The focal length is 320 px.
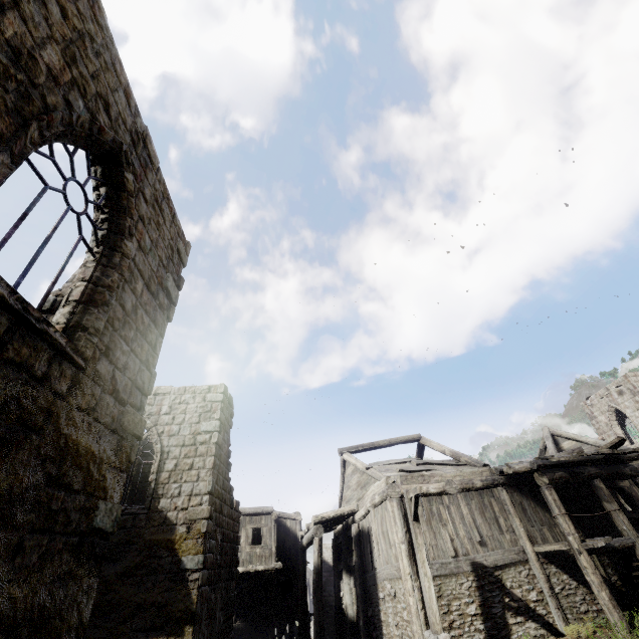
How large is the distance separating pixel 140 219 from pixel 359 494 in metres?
15.8

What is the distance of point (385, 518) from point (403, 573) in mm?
2046

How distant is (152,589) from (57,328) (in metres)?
9.82

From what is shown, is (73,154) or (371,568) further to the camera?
(371,568)

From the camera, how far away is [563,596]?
11258mm

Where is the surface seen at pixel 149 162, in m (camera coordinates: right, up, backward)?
(-3.20, 2.95, -6.03)

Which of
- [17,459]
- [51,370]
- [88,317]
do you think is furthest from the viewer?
[88,317]

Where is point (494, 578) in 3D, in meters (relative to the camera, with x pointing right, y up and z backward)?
(6.14, -9.07, -11.26)

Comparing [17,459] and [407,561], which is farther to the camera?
[407,561]

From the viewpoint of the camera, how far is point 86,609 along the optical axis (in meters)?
3.96

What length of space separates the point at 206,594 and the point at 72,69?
43.2 feet

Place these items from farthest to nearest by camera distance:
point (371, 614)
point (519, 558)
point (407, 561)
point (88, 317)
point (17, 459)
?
point (371, 614) → point (519, 558) → point (407, 561) → point (88, 317) → point (17, 459)

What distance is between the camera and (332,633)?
25.6m

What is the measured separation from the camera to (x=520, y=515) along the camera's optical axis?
12.9 meters

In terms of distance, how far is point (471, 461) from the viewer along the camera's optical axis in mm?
14827

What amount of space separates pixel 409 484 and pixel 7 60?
15033 millimetres

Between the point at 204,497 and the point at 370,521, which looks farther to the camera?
the point at 370,521

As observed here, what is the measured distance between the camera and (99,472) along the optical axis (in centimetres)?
429

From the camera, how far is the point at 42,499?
333 centimetres

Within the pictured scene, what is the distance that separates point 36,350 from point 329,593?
109 feet

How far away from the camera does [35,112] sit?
11.1 ft

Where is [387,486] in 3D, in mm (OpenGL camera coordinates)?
(2685, -6663, -12797)

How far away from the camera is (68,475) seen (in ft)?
12.2
